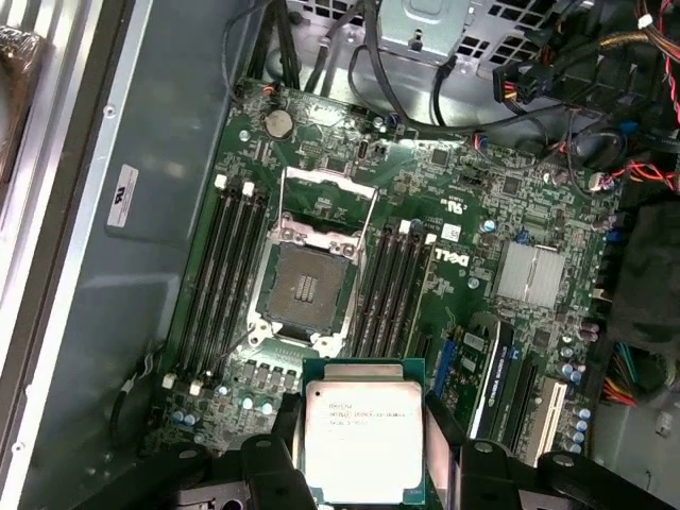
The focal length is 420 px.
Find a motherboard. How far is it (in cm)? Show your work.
Location: (355, 238)
Edges: (188, 263), (586, 354)
Span in pixels = √((586 − 188)² + (354 − 263)²) = 408 px
Actual span ≈ 30.8 cm
Distance = focal length × actual span / span in pixels = 420 × 30.8 / 408 = 31.7 cm
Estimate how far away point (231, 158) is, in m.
0.315
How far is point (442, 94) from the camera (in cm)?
33.1
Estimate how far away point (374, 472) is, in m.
0.145
